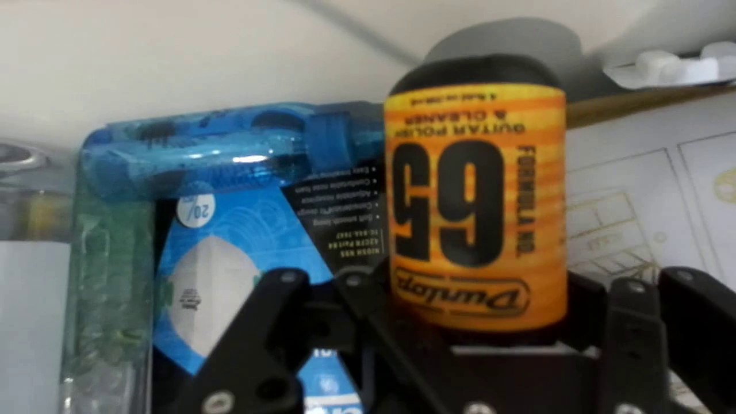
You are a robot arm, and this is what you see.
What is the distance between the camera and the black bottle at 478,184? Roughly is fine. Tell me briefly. 0.11 metres, roughly.
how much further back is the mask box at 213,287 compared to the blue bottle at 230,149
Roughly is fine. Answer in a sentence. I'd say 0.04 metres.
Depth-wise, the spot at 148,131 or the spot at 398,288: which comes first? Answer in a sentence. The spot at 398,288 is closer to the camera.
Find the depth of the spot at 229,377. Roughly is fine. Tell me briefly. Looks like 0.09 metres.
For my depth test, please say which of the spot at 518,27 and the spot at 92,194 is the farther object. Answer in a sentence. The spot at 92,194 is farther.
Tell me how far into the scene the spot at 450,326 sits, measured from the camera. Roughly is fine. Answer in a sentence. It's about 0.11 metres away.
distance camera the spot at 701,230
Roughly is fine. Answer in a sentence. It's roughly 0.13 metres from the lens.
